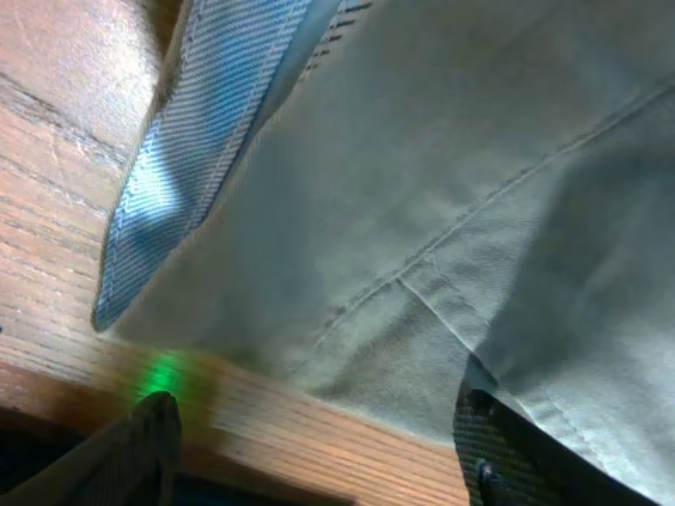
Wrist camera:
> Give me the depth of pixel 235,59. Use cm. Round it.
I'd estimate 7 centimeters.
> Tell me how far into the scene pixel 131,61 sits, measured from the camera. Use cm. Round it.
It's 7 centimeters away.
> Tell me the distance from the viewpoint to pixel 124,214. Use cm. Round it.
The camera is 9 centimeters from pixel 124,214.
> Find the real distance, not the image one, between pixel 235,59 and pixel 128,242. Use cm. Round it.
Roughly 5 centimeters.
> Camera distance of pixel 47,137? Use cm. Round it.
Maybe 8 centimeters.
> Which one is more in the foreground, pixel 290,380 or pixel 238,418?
Pixel 290,380 is the nearer one.
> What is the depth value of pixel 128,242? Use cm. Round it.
Depth: 10 centimeters.
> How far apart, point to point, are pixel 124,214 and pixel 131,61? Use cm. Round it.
About 3 centimeters.
